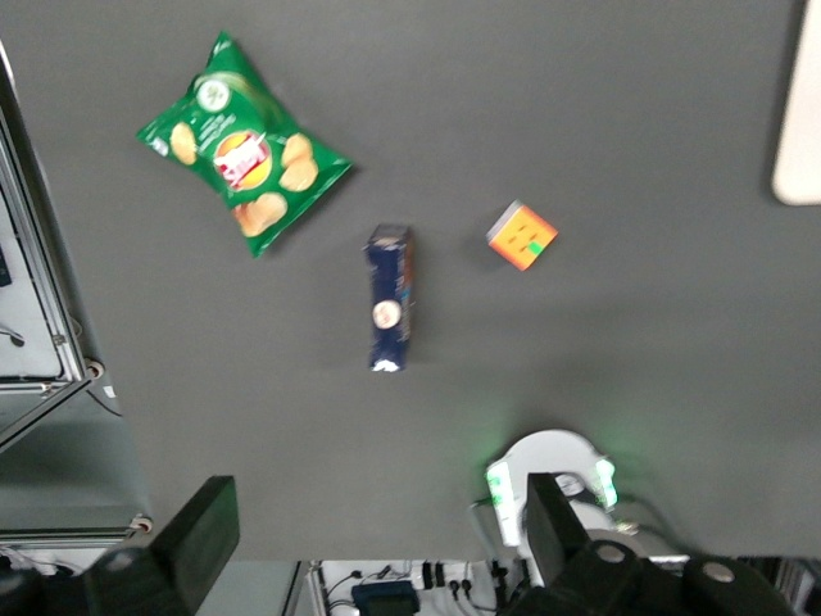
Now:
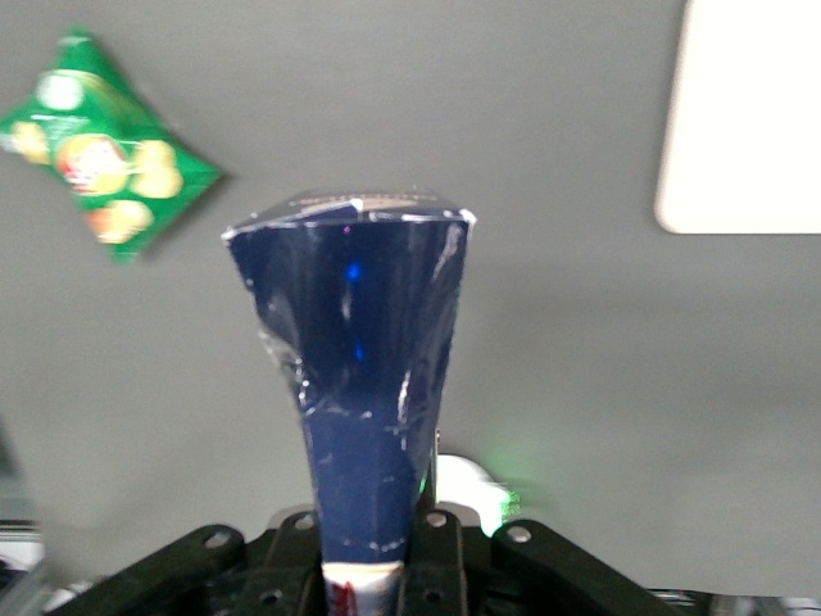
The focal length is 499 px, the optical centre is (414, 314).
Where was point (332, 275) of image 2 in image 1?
moved
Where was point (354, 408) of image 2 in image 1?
moved
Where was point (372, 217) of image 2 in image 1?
moved
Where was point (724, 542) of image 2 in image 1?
out of view
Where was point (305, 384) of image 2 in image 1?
moved
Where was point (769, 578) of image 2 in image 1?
out of view
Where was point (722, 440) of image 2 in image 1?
out of view
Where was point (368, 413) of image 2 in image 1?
moved
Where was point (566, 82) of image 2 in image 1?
out of view
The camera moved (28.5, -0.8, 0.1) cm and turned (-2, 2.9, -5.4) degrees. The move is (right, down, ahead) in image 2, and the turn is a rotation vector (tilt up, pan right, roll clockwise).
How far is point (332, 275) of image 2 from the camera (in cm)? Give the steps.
In image 1: it moved, so can't triangulate
Estimated depth ≈ 7.7 cm
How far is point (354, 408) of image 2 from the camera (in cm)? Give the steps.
In image 1: it moved, so can't triangulate
Estimated depth ≈ 8.7 cm
